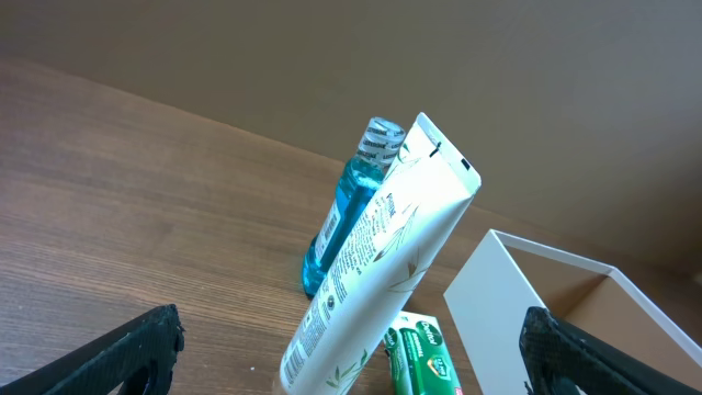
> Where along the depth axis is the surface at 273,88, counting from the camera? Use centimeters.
56.1
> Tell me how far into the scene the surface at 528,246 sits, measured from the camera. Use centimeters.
39.5
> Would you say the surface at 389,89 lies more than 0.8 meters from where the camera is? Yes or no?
No
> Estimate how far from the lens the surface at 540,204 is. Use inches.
28.3
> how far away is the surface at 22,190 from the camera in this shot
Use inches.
12.4
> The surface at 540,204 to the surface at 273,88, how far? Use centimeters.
56.2
